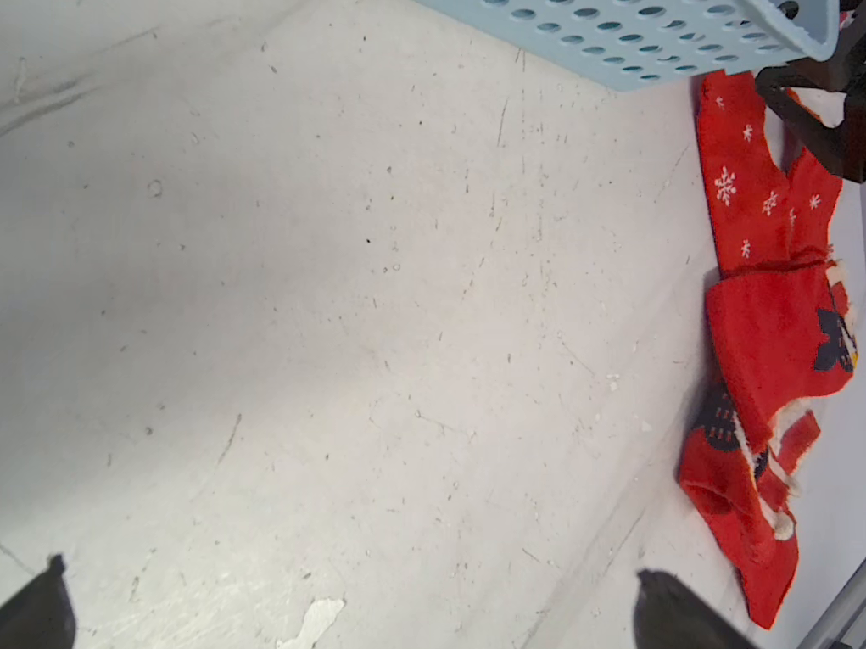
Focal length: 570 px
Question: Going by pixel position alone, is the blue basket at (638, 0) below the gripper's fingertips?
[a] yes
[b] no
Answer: b

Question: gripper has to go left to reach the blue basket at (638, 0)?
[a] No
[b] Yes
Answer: a

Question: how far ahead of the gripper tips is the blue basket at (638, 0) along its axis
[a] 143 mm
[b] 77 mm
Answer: a

